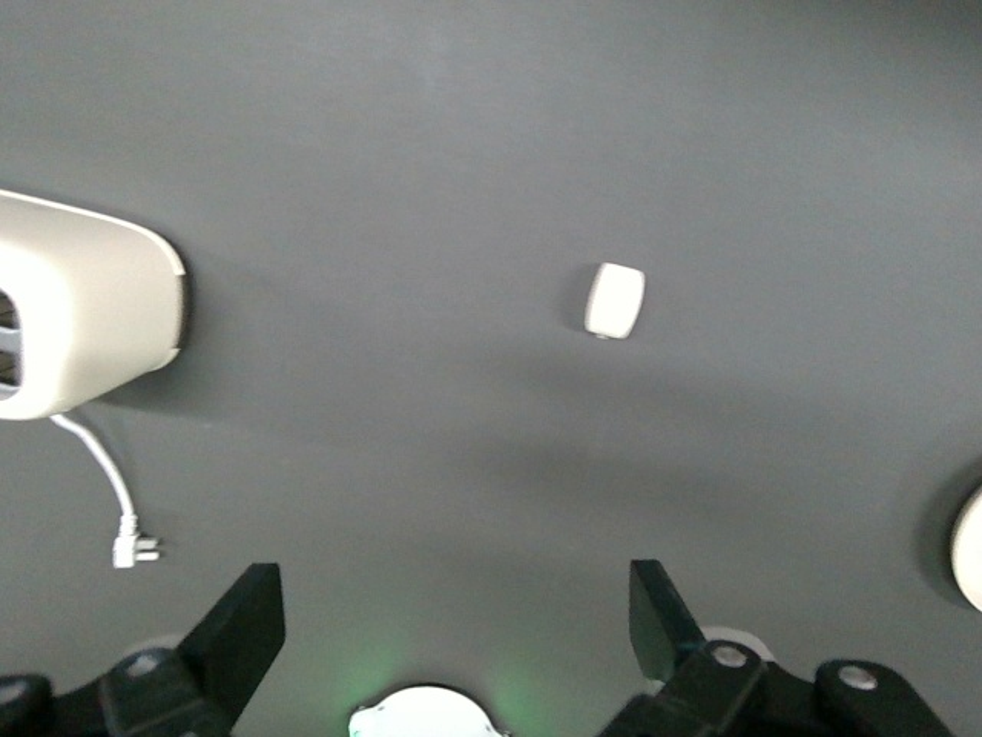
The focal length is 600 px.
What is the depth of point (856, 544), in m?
0.604
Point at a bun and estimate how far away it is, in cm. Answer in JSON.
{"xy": [614, 300], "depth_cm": 51.6}
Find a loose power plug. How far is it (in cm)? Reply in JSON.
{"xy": [132, 544], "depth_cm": 62.6}
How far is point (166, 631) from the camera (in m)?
0.680
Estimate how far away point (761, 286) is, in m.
0.527
